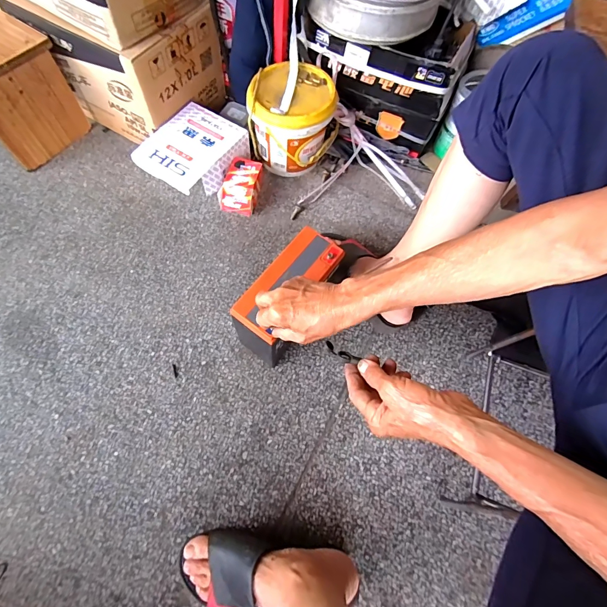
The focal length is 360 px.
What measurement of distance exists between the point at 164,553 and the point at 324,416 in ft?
0.970

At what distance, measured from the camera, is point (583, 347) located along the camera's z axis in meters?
0.393

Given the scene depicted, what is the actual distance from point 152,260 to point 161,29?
0.427m

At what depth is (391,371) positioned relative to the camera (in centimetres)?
42.0

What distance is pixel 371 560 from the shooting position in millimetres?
555

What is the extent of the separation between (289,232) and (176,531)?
542 mm

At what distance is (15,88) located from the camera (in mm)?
641

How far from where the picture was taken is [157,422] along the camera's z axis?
602mm

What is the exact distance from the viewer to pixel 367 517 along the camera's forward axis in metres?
0.576

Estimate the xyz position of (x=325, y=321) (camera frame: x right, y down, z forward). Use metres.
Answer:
(0.024, 0.018, 0.412)

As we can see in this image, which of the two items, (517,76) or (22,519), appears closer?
(517,76)

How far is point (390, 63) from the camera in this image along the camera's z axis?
675 mm

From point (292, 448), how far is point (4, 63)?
0.835m

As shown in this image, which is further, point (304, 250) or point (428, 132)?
point (428, 132)

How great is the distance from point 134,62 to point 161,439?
0.642 meters

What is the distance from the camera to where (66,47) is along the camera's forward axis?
2.088ft

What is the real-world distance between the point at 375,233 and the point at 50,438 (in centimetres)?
68.9

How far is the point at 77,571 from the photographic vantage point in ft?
1.713

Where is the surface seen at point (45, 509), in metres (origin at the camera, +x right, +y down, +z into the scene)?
(-0.381, 0.300, 0.547)

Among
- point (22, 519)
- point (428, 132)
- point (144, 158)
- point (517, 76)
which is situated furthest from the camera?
point (428, 132)

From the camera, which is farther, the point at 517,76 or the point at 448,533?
the point at 448,533

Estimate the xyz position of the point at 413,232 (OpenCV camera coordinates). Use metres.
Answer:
(0.163, -0.110, 0.546)

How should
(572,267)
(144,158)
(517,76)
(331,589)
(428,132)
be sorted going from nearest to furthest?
(572,267)
(517,76)
(331,589)
(144,158)
(428,132)
